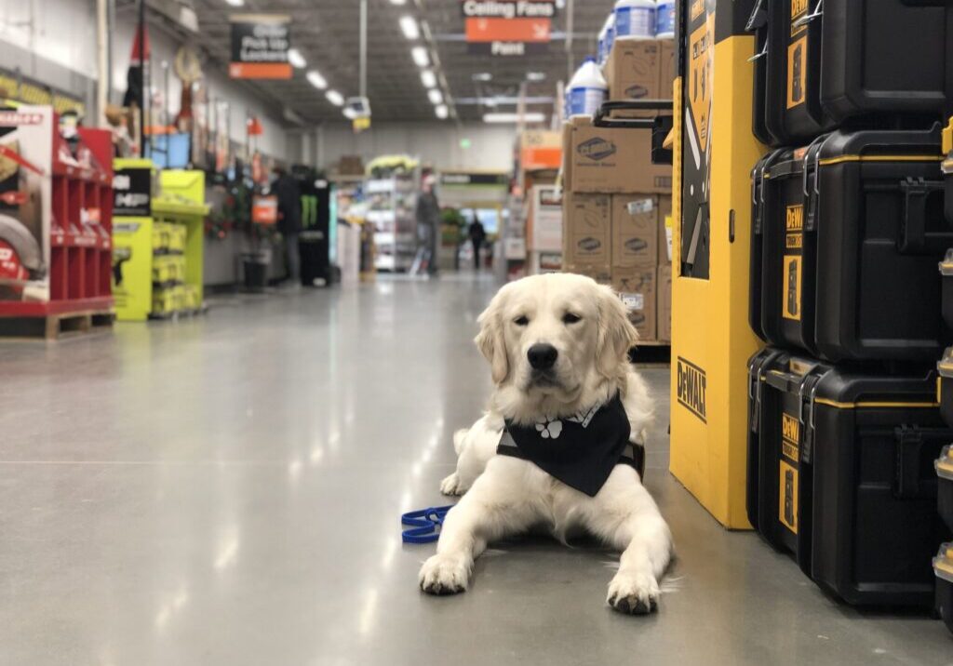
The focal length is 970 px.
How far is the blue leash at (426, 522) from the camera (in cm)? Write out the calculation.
Endpoints: (402, 542), (452, 505)
True span: about 18.3 cm
Span in the image = sqrt((452 - 402)^2 + (542 - 505)^2) = 62 px
Distance from the camera = focal length * true span / span in the image = 970 * 18.3 / 62 = 286.3 cm
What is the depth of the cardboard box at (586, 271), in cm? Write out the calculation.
Endpoints: (563, 266), (611, 277)
True span: about 35.7 cm
Span in the image = sqrt((611 - 563)^2 + (277 - 266)^2) = 49 px
Distance from the camera = focal length * true span / span in the image = 970 * 35.7 / 49 = 706.7 cm
